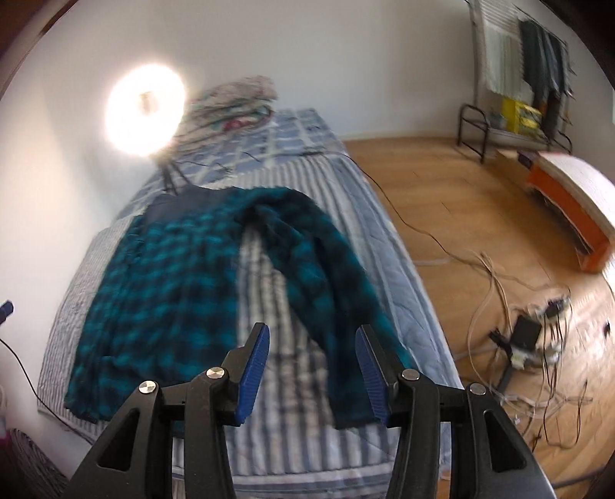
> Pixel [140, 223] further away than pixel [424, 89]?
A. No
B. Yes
A
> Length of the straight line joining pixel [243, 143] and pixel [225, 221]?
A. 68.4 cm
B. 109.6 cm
A
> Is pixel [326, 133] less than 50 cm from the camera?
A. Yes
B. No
B
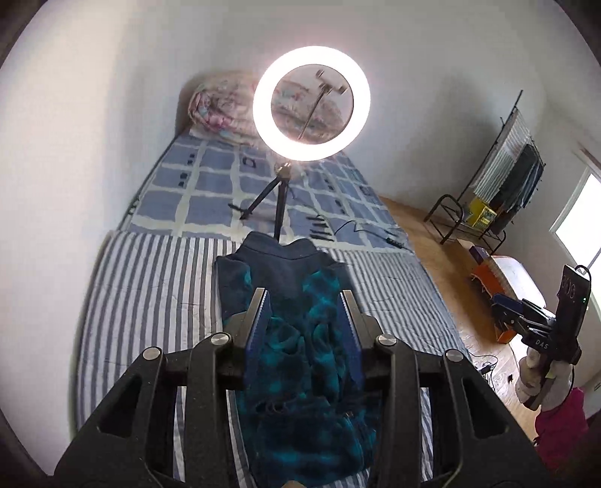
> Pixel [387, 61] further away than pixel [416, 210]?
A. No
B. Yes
A
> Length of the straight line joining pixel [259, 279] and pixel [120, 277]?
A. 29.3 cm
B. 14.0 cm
A
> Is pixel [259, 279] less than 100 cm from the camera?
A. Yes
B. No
A
